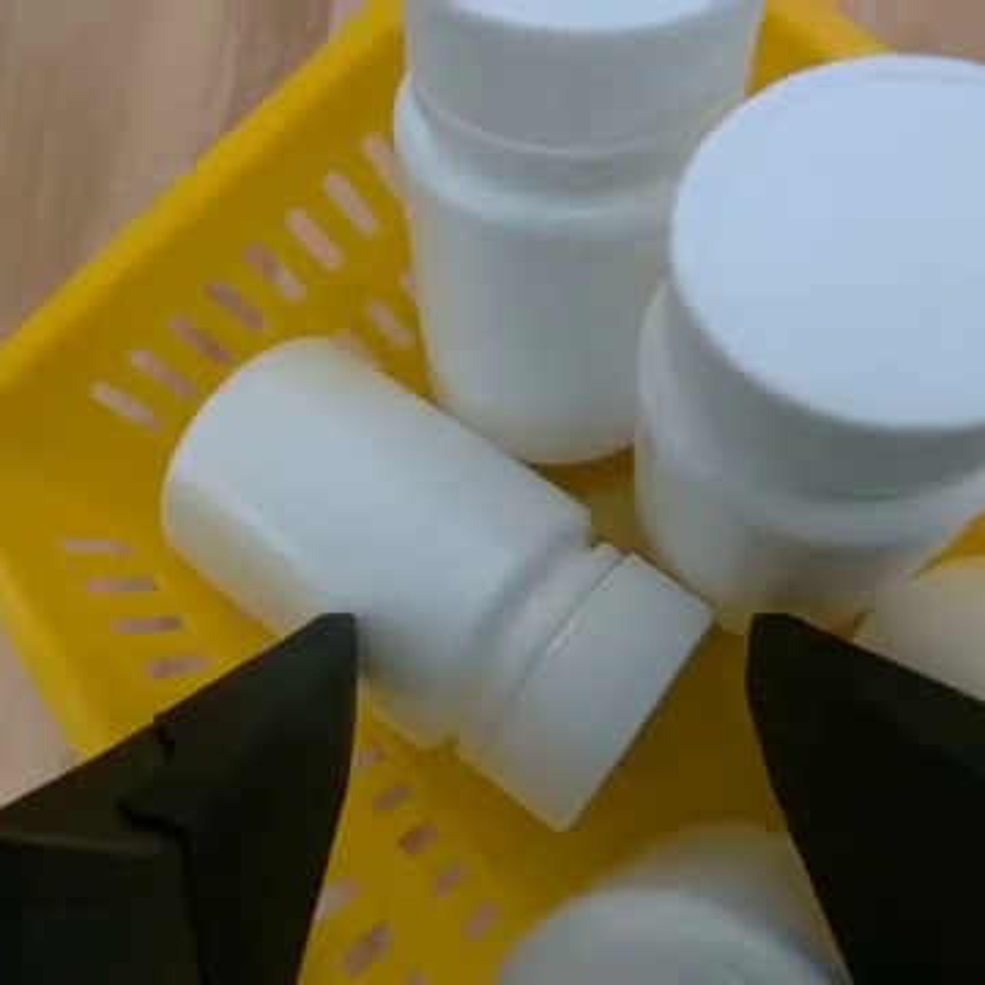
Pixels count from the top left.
Work out how far the gripper fingertips are from the bottle located at (565, 94). Give it in cm. Roughly is fine. Approx. 6 cm.
